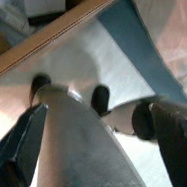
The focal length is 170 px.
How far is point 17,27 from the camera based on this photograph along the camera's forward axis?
0.448 metres

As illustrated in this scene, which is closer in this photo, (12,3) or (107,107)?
(12,3)

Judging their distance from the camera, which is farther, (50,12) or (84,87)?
(84,87)

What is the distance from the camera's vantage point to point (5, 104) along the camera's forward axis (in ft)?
1.880

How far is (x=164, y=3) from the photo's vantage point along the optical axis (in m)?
0.395

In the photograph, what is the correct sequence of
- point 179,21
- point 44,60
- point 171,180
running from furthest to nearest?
1. point 44,60
2. point 179,21
3. point 171,180

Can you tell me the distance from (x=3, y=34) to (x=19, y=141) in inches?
17.42

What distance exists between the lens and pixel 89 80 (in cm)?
65.8

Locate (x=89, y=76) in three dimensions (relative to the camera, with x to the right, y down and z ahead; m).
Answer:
(-0.014, -0.064, 0.656)

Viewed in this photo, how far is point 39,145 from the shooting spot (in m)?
0.092

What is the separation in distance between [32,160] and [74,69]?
22.28 inches

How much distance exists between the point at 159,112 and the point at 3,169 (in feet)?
0.279

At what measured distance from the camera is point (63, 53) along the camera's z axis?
0.610 metres

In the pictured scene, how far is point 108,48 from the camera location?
65.7 cm

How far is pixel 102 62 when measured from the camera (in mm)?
661

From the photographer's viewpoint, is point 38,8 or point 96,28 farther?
point 96,28

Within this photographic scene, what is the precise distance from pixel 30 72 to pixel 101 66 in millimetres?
260

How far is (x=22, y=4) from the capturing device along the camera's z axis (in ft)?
1.432

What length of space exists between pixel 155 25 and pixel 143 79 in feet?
0.971

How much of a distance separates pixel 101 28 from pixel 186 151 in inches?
24.31

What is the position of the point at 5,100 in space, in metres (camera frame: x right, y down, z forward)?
(-0.296, 0.022, 0.570)

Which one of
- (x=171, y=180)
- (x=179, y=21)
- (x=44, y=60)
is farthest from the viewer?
(x=44, y=60)

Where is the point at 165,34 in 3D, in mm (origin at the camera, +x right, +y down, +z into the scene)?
(183, -150, 445)
